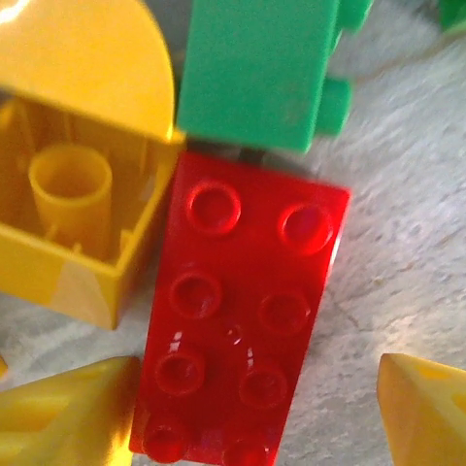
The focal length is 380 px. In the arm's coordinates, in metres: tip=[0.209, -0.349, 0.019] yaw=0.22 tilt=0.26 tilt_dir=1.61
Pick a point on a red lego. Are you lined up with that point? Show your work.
Red lego: pixel (240, 311)
Spot straight below the gripper: (258, 376)
Offset right in the picture ≈ -0.004 m
Offset up in the picture ≈ 0.024 m
Picture right, in the arm's axes = (cos(yaw), sin(yaw)) = (cos(0.22), sin(0.22)) = (0.976, 0.218)
Picture up, in the arm's axes = (-sin(yaw), cos(yaw)) = (-0.218, 0.976)
Move = offset right · picture right + offset up · picture up = -0.004 · (0.976, 0.218) + 0.024 · (-0.218, 0.976) = (-0.009, 0.023) m
Target = tip + move = (0.209, -0.349) + (-0.009, 0.023) = (0.200, -0.326) m
Length of the move = √((-0.009)² + 0.023²) = 0.025 m
Lined up (within 0.02 m)? 0.025 ≥ 0.02, so no
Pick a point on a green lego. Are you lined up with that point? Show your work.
Green lego: pixel (253, 68)
Spot straight below the gripper: (258, 376)
Offset right in the picture ≈ -0.001 m
Offset up in the picture ≈ 0.064 m
Picture right, in the arm's axes = (cos(yaw), sin(yaw)) = (cos(0.22), sin(0.22)) = (0.976, 0.218)
Picture up, in the arm's axes = (-sin(yaw), cos(yaw)) = (-0.218, 0.976)
Move = offset right · picture right + offset up · picture up = -0.001 · (0.976, 0.218) + 0.064 · (-0.218, 0.976) = (-0.015, 0.062) m
Target = tip + move = (0.209, -0.349) + (-0.015, 0.062) = (0.194, -0.287) m
Length of the move = √((-0.015)² + 0.062²) = 0.064 m
Lined up (within 0.02 m)? 0.064 ≥ 0.02, so no
